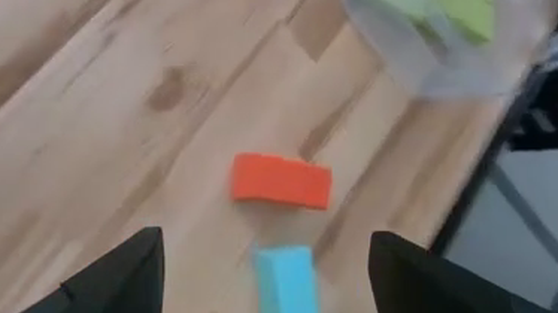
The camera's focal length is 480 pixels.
Does pointing the jaws straight at the cyan block at (285, 272) require an upward or a downward shift in the gripper camera image? Answer: Aiming the end effector at the cyan block at (285, 272) requires, in the camera image, a move down.
How much more forward travel do the fingers need to be level with the cyan block at (285, 272)? Answer: Looking down the gripper's axis, the fingertips are behind the cyan block at (285, 272) by 18.0 centimeters.
Relative to my gripper, is the cyan block at (285, 272) on the left or the right? Answer: The lateral correction needed for the cyan block at (285, 272) is to the right.
How much approach distance remains between the fingertips and the orange block at (272, 179)? Answer: Depth-wise, along the approach, the orange block at (272, 179) lies in front of the fingers by 19.7 centimeters.
